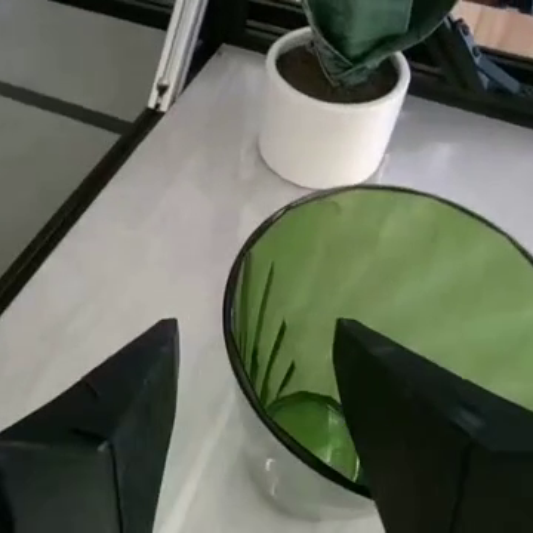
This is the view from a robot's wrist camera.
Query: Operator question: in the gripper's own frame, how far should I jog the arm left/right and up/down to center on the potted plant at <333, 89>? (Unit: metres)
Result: You'd move 0.064 m right and 0.053 m up.
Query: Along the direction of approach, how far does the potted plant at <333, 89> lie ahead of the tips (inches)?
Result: Approximately 10.2 in.
